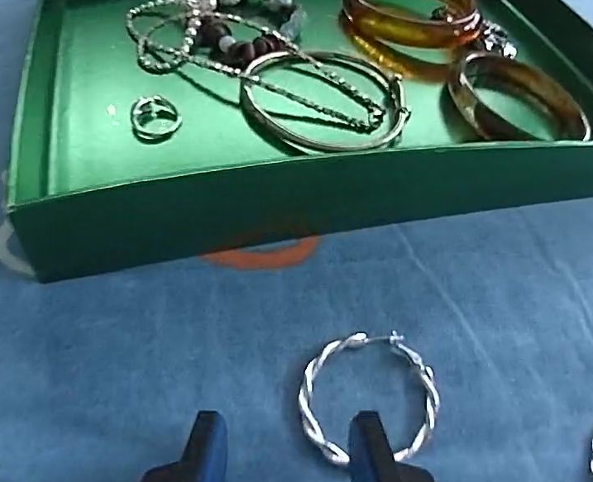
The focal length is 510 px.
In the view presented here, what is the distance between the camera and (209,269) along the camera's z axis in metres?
0.152

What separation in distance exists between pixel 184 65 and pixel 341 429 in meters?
0.164

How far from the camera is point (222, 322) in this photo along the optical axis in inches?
5.63

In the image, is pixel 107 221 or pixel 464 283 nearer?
pixel 107 221

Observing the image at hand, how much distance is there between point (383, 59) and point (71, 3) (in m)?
0.170

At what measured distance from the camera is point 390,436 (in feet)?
0.430

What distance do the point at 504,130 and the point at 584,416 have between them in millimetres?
118

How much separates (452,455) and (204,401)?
7.1 cm

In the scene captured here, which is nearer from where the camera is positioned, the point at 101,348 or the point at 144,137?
the point at 101,348

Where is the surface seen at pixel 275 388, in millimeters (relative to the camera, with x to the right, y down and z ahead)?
(-6, 40, 134)

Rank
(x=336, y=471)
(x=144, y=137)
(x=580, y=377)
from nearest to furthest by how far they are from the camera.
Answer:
(x=336, y=471), (x=580, y=377), (x=144, y=137)

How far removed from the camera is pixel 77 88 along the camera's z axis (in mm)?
196

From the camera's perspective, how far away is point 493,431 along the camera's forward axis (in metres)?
0.135

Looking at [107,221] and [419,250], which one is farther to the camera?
[419,250]

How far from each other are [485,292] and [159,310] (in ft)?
0.343

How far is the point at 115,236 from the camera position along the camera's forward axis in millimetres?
136

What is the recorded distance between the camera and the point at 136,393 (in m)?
0.127

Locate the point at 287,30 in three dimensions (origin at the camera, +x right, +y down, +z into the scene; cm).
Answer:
(-0.4, -10.1, 22.7)

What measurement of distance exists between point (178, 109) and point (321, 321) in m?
0.103

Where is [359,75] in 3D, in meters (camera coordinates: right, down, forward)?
(0.028, -0.076, 0.222)

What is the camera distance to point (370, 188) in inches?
6.02

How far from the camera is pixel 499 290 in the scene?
6.39 inches

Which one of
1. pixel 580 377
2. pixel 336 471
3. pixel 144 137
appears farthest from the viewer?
pixel 144 137
